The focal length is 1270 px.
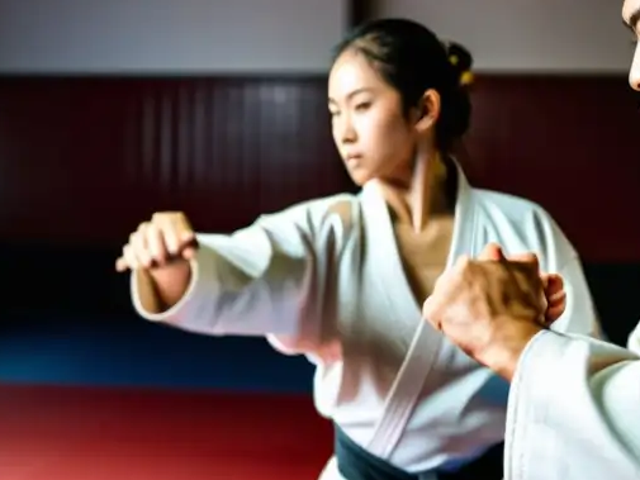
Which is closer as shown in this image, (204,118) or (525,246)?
(525,246)

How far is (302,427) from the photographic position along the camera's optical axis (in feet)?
19.0

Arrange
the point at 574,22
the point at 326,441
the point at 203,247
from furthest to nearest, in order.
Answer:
the point at 574,22, the point at 326,441, the point at 203,247

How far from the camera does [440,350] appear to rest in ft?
6.55

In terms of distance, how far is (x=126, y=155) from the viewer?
9.08 metres

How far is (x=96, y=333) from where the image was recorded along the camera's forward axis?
829cm

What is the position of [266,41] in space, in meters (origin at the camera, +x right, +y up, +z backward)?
(-0.37, 1.38, -8.84)

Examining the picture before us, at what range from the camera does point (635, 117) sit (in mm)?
8524

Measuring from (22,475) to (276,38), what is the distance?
463 centimetres

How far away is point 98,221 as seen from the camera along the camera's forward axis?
359 inches

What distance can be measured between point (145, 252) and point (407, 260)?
52 centimetres

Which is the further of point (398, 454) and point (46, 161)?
point (46, 161)

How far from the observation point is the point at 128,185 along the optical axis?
29.8ft

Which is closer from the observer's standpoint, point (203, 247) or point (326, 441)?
point (203, 247)

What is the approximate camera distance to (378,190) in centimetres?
219

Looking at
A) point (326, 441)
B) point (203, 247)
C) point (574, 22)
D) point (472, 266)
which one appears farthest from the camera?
point (574, 22)

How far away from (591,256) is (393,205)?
262 inches

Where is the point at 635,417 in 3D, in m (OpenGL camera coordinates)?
(0.23, -0.13, -0.92)

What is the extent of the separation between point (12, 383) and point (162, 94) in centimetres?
294

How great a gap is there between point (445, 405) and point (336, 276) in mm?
285

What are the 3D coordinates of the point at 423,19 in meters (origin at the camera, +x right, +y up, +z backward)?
(0.71, 1.50, -8.70)

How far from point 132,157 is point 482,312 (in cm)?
819

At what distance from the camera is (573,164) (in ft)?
28.3
